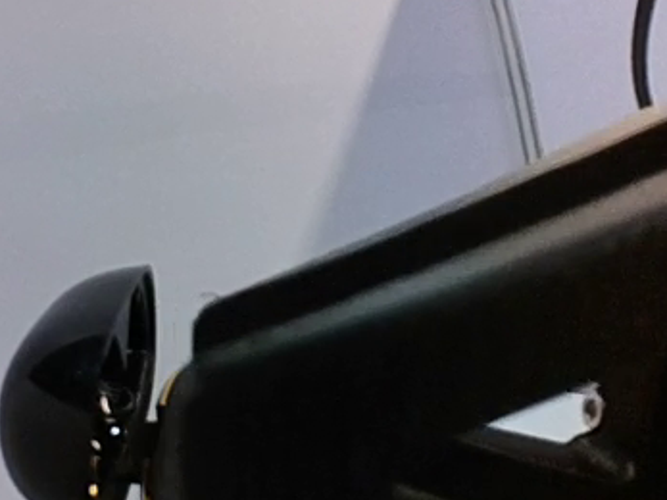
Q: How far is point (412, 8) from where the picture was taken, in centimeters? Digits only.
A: 88.2
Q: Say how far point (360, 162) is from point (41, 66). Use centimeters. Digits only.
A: 40.3
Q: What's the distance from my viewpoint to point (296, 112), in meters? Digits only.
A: 0.761
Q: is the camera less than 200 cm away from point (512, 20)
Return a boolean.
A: True
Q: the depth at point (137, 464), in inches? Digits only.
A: 2.5
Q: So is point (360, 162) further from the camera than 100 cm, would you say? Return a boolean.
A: False
